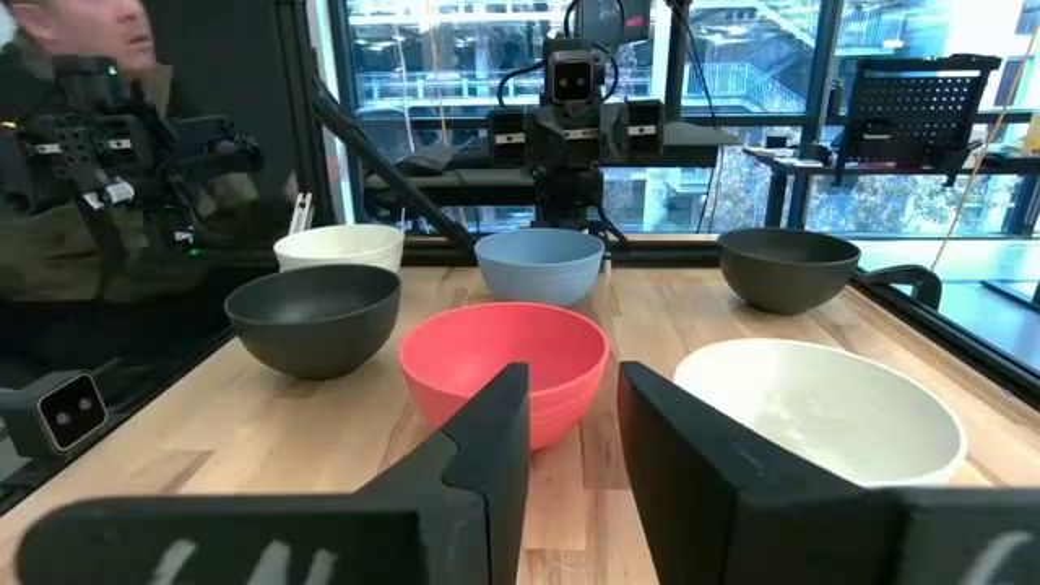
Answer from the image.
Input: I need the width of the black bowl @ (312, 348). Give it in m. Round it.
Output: 0.13 m
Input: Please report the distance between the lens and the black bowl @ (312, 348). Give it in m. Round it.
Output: 0.43 m
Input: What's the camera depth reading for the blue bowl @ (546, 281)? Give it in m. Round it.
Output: 0.57 m
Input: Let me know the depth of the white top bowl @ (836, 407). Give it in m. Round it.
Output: 0.36 m
